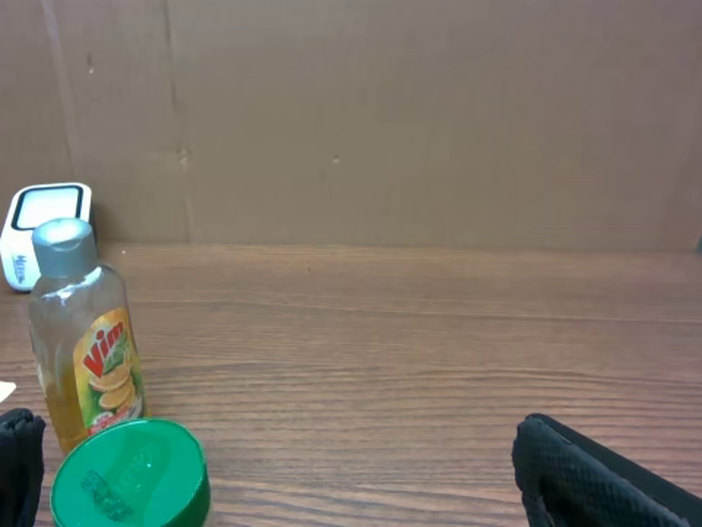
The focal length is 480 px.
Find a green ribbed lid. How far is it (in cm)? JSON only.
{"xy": [132, 477], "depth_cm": 20.7}
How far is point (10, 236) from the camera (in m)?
0.509
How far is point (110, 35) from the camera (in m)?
0.542
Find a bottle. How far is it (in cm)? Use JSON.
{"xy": [79, 314], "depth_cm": 26.2}
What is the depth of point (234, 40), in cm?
53.3
